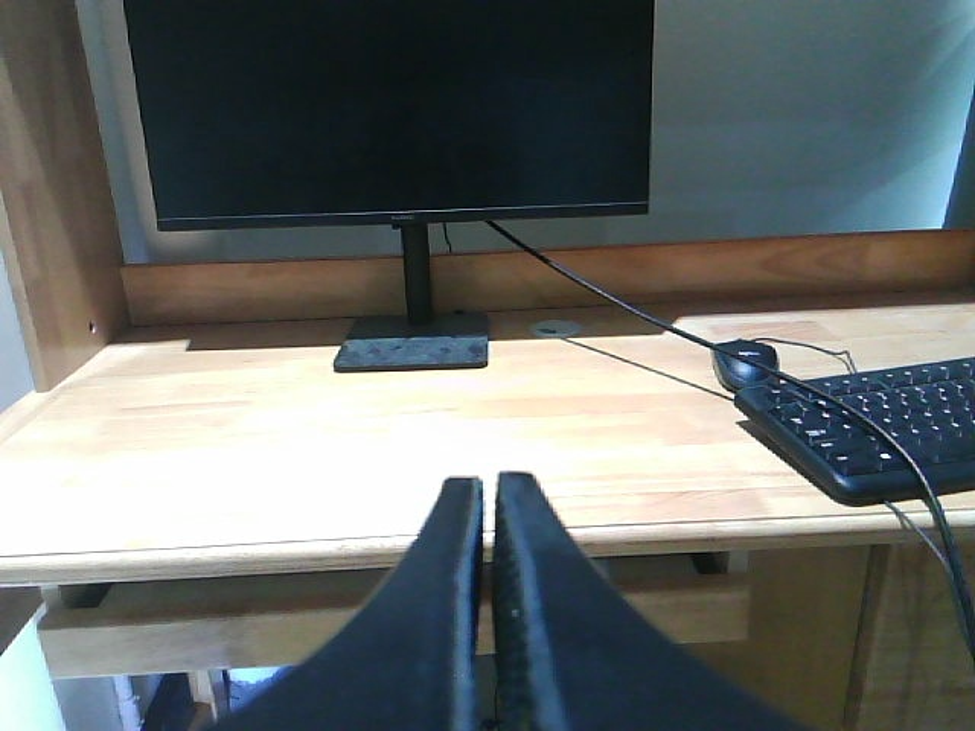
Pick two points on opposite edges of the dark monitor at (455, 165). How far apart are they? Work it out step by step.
Physical size ≈ 53.1 cm
Opposite edges: (148, 165), (649, 165)
Size in the image = 649 - 148 = 501 px
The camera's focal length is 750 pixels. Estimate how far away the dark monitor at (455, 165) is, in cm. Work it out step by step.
Distance = focal length * physical size / size in the image = 750 * 53.1 / 501 = 79.5 cm
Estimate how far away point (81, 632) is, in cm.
54.7
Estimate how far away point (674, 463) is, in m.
0.615
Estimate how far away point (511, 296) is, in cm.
100.8
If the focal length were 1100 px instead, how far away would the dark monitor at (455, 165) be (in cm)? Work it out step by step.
Distance = focal length * physical size / size in the image = 1100 * 53.1 / 501 = 116.6 cm
